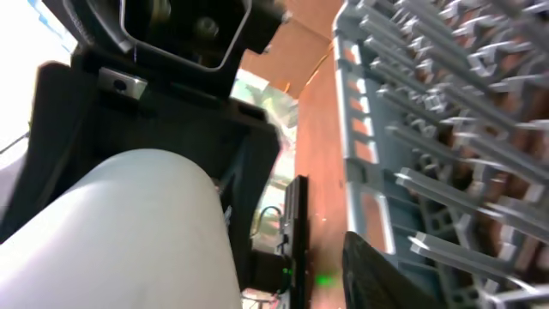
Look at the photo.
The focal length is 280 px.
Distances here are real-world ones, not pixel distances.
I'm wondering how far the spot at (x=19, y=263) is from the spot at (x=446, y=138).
They're about 13.3 inches apart.
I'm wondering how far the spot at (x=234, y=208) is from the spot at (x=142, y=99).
They're about 2.4 inches apart.
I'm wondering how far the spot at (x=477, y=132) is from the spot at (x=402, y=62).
They're about 8.6 inches apart.
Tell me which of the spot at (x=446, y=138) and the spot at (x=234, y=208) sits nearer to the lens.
The nearer one is the spot at (x=234, y=208).
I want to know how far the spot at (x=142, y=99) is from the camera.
I'd estimate 4.6 inches.
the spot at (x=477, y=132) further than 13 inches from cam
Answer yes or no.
no
